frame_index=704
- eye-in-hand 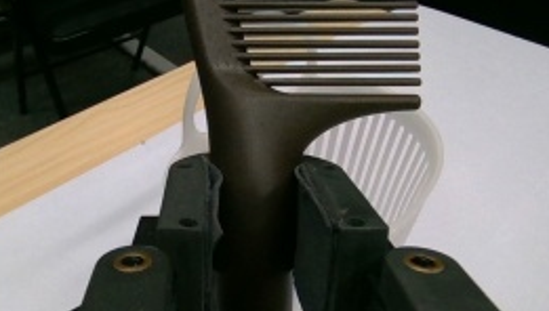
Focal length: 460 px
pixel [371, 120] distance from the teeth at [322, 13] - 0.173 m
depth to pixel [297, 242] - 0.099 m
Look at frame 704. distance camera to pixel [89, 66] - 1.657 m
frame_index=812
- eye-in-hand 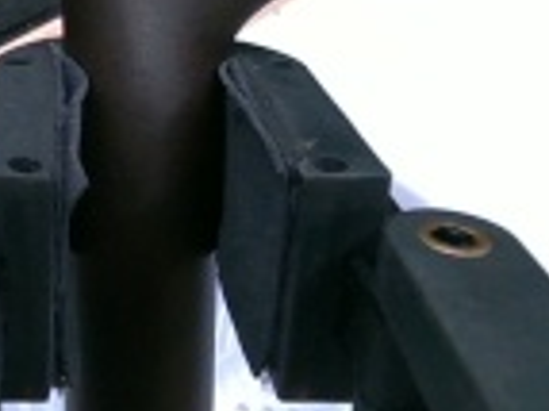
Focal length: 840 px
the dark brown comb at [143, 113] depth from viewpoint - 0.098 m
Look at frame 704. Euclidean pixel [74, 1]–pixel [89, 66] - 0.631 m
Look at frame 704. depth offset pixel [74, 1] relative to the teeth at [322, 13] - 0.959 m
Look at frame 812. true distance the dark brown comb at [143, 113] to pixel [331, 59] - 0.331 m
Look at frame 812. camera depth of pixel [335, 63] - 0.420 m
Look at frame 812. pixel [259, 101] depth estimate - 0.094 m
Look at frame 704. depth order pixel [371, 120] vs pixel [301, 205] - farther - pixel [371, 120]
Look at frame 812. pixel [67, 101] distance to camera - 0.092 m
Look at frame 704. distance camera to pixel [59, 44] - 0.980 m
